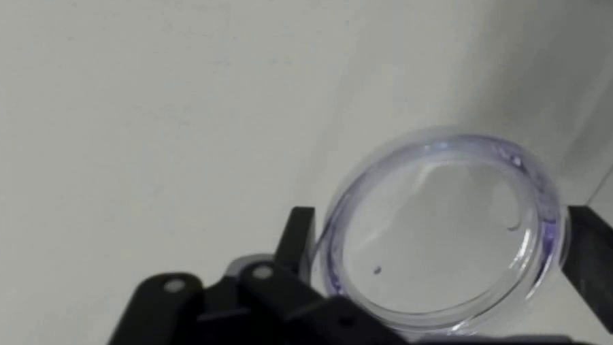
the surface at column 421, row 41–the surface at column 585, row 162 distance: 4.8 inches
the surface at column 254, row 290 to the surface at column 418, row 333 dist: 3.5 inches
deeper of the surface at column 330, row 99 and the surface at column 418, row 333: the surface at column 330, row 99
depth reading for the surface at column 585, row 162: 10.5 inches
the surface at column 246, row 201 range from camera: 10.3 inches
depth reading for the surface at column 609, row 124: 10.1 inches
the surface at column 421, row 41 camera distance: 9.0 inches
